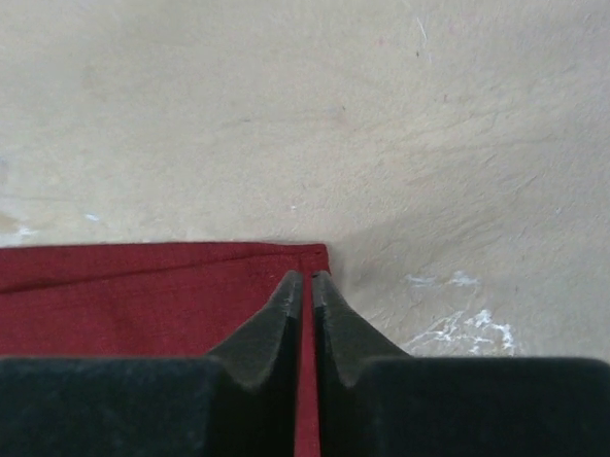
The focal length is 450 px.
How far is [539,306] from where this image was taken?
6.79 inches

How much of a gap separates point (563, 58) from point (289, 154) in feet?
0.357

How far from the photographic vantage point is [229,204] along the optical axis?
0.178 metres

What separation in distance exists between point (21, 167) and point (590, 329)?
23.7cm

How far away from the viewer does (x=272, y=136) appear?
175mm

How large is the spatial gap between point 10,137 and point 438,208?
174mm

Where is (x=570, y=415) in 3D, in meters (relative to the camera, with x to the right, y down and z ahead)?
(0.019, 0.013, 0.031)

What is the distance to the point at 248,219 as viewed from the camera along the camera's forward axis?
0.178 meters

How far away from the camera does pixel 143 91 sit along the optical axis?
177 mm

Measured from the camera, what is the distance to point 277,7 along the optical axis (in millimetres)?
171

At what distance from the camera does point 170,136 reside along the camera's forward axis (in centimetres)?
17.8

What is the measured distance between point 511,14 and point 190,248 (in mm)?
152

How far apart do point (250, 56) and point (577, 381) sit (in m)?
0.166

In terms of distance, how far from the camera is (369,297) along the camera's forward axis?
0.177 meters

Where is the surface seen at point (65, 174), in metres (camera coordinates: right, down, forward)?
(-0.097, -0.022, 0.182)

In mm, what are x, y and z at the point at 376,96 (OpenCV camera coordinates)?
(27, -50, 171)

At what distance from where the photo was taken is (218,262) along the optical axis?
180 millimetres

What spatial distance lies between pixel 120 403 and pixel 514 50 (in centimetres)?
18.0
